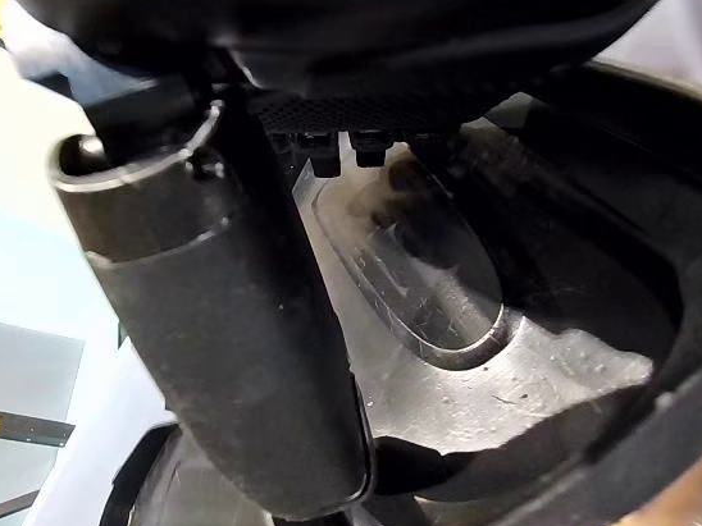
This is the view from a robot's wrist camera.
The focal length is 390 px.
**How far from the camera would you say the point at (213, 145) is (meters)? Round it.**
0.06 meters

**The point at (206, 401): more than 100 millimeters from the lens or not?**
no

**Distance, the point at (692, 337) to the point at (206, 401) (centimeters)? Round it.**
10 centimeters

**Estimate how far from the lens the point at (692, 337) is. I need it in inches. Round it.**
3 inches

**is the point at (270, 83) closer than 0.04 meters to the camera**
no

